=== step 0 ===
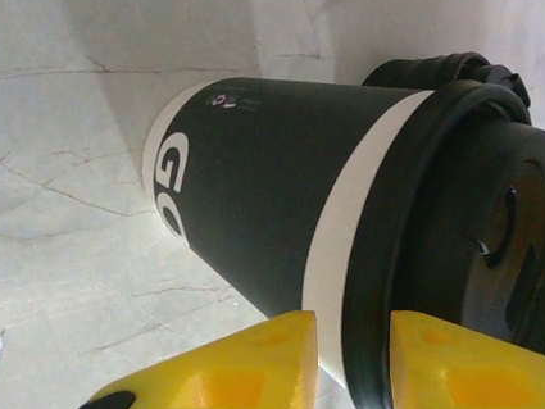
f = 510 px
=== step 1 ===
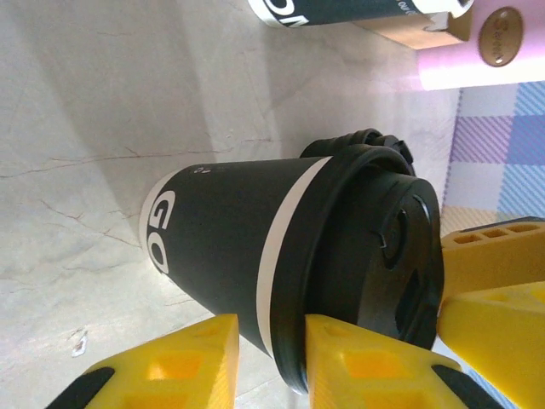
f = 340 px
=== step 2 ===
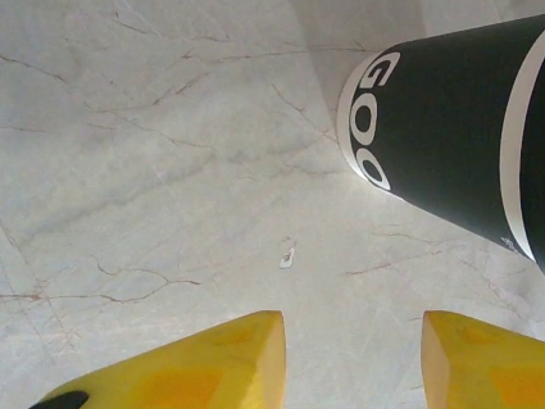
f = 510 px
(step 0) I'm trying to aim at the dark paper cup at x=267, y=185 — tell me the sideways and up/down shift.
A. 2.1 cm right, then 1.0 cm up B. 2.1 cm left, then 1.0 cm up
B

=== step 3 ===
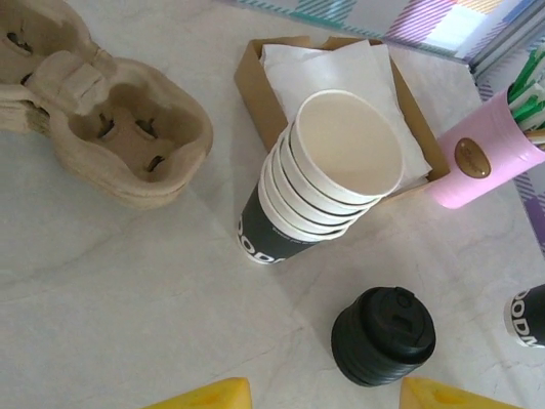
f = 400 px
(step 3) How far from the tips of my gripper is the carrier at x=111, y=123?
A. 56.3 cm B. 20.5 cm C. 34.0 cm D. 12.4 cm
C

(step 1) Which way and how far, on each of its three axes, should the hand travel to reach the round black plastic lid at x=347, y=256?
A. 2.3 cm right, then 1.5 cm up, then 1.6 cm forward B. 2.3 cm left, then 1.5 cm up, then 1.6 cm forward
A

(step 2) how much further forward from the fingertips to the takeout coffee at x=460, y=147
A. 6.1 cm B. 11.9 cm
A

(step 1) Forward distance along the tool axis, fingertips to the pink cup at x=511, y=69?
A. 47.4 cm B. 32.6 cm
B

